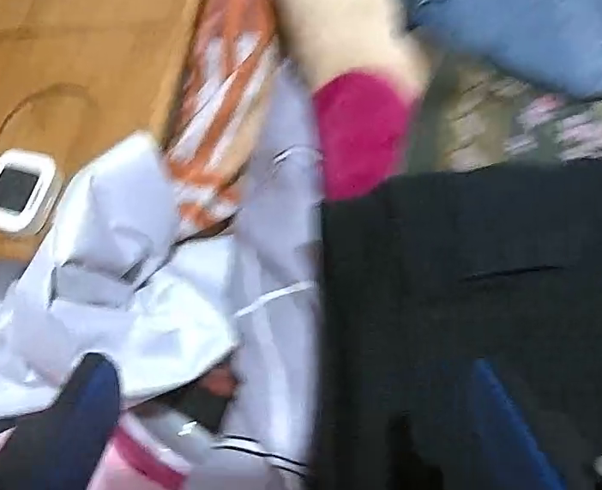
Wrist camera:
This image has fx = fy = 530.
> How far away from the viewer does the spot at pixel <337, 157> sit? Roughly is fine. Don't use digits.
twenty-five centimetres
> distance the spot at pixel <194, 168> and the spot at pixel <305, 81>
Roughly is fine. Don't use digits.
nine centimetres
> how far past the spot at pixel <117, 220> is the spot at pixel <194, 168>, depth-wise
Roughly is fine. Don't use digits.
eight centimetres
